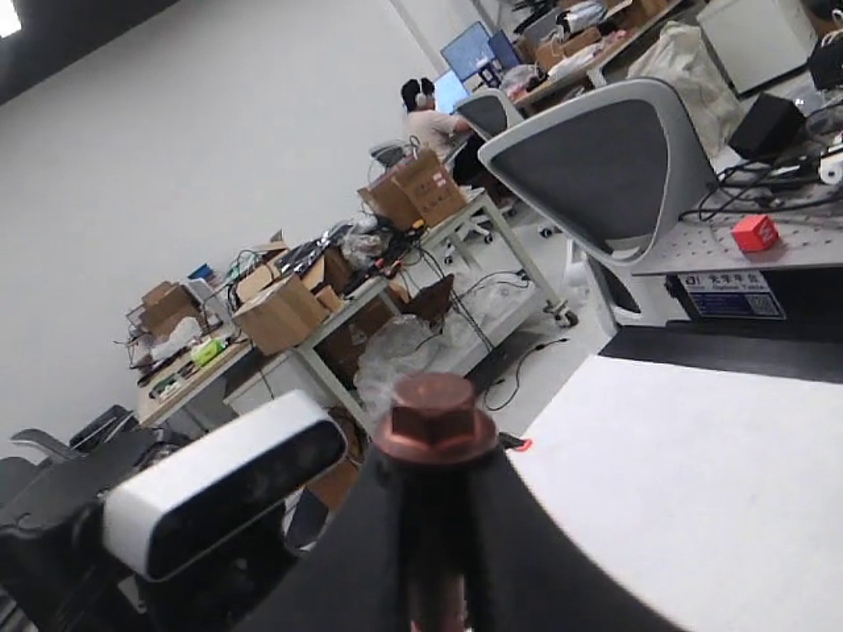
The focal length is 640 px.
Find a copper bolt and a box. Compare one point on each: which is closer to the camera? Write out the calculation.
Copper bolt: at (435, 427), depth ≈ 9.6 cm
Box: at (285, 312), depth ≈ 203.3 cm
Depths: 9.6 < 203.3
Closer: copper bolt
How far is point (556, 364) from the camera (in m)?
2.26
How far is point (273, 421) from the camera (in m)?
0.21
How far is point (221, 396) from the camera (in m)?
2.50
